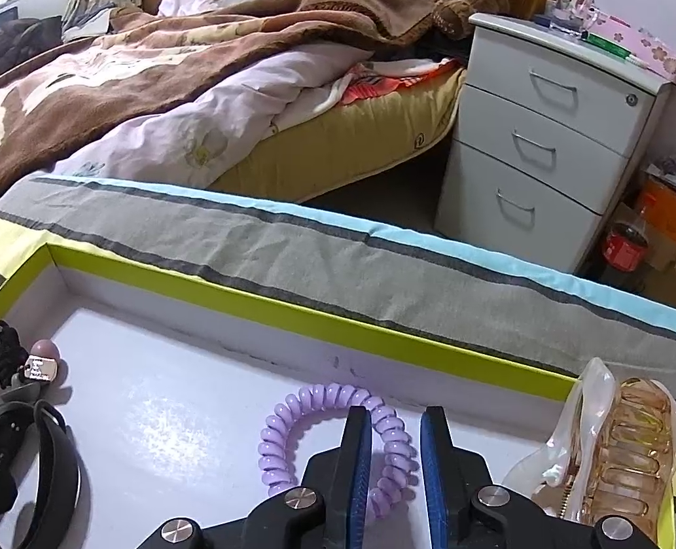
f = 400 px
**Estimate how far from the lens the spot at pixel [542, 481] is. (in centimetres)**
10.2 cm

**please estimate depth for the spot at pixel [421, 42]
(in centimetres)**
84.4 cm

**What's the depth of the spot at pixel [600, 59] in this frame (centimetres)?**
54.2 cm

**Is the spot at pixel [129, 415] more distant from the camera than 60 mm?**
yes

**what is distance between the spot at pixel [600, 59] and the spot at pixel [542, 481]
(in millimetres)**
756 mm

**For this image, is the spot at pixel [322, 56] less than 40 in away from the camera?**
yes

